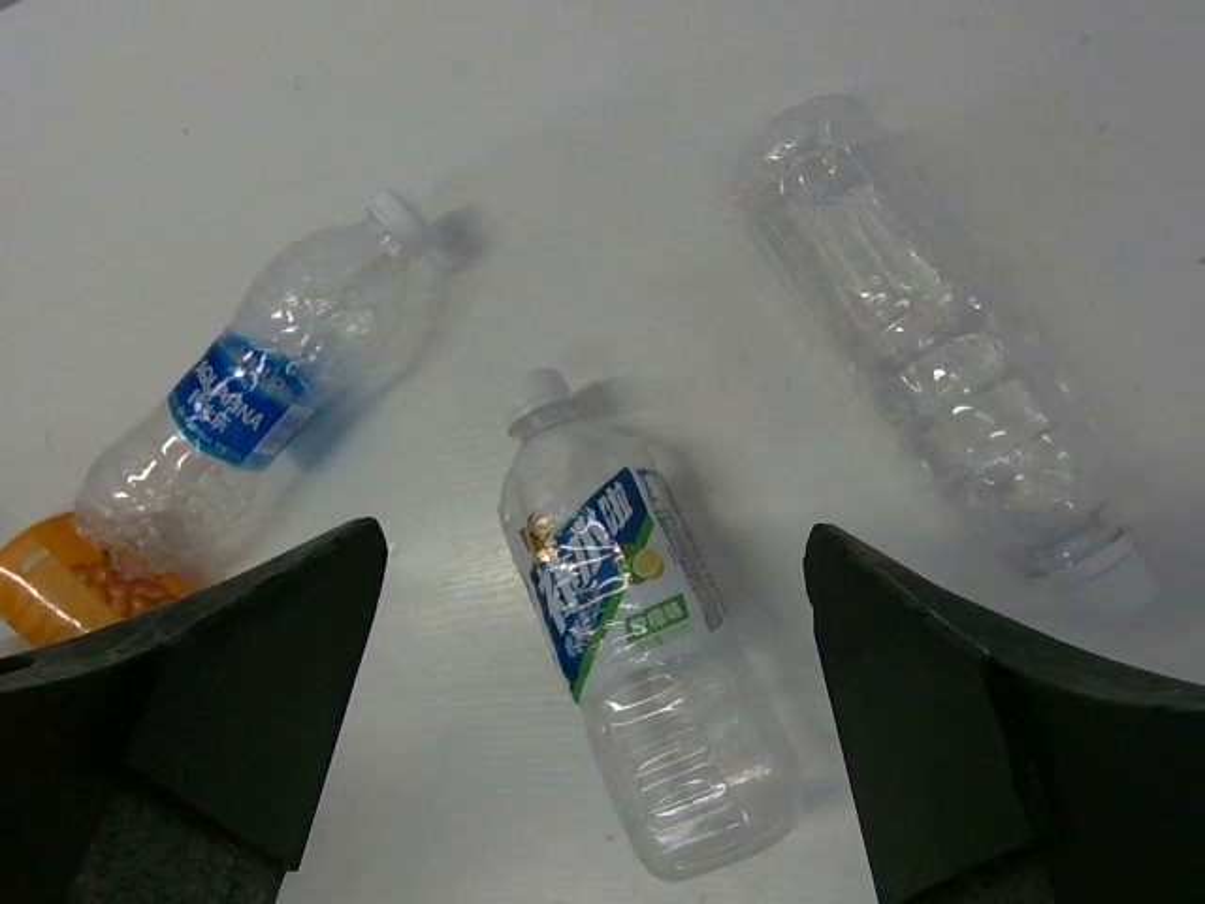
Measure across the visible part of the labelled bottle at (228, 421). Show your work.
Real size ≈ 22.4 cm
Edges: (115, 564), (405, 201)
Size in pixels = √((405 - 115)² + (564 - 201)²) = 465 px
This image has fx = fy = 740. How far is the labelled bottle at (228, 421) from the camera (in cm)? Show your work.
Distance from the camera = focal length × real size / size in pixels = 740 × 22.4 / 465 = 35.6 cm
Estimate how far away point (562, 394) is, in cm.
30.5
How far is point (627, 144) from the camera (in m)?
0.343
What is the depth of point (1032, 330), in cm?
28.3
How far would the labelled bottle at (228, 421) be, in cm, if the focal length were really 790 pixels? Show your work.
Distance from the camera = focal length × real size / size in pixels = 790 × 22.4 / 465 = 38.1 cm
